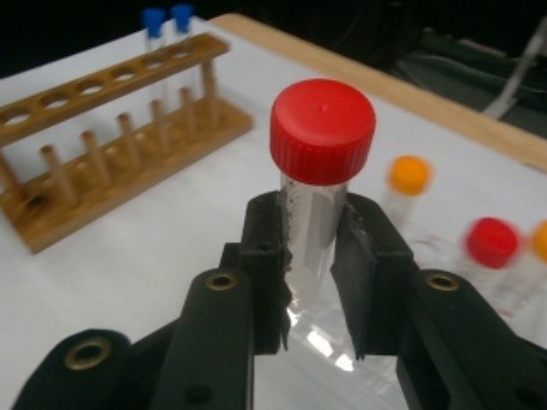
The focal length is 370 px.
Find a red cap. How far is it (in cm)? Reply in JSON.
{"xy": [322, 111], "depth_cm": 5.8}
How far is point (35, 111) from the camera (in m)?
0.271
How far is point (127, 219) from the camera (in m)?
0.316
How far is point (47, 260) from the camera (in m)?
0.285
